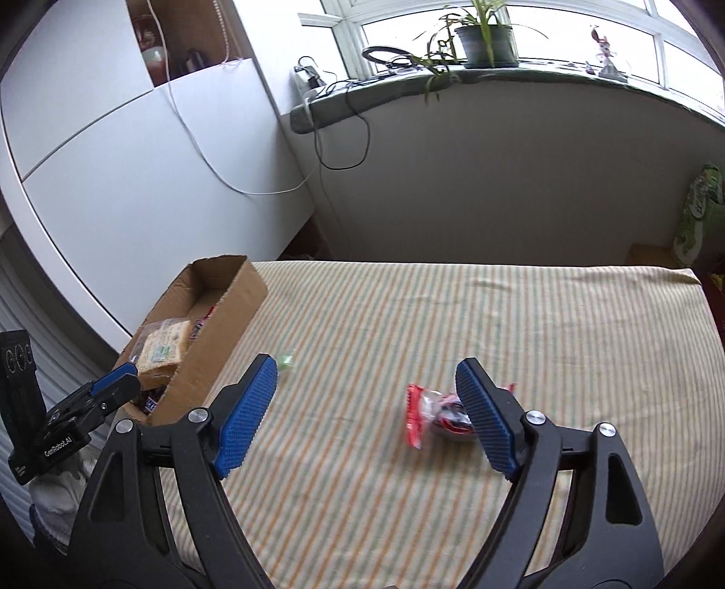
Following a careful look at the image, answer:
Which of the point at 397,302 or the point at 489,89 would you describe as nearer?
the point at 397,302

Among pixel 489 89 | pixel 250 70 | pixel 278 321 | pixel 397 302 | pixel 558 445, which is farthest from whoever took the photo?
pixel 250 70

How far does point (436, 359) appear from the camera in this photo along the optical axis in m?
0.24

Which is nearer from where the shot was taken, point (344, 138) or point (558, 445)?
point (558, 445)

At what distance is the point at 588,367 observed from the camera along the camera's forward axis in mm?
177

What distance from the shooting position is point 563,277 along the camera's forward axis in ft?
0.82

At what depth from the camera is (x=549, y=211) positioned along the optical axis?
552 mm

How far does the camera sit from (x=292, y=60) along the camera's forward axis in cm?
62.8

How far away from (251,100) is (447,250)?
0.67 metres

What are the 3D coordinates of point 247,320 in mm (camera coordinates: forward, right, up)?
(345, -154, -45)

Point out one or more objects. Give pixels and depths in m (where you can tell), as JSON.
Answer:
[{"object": "red snack packet", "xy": [425, 412], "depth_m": 0.191}, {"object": "striped cloth", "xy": [498, 307], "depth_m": 0.255}, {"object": "potted plant", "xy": [484, 36]}]

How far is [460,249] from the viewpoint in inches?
28.88

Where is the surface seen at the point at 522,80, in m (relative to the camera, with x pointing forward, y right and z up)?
(0.384, 0.323, 0.418)

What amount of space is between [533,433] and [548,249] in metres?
0.72

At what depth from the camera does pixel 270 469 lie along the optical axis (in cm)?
19.8

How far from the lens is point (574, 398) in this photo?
16.5 cm

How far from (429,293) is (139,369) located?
14.37 inches

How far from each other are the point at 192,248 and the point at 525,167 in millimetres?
730
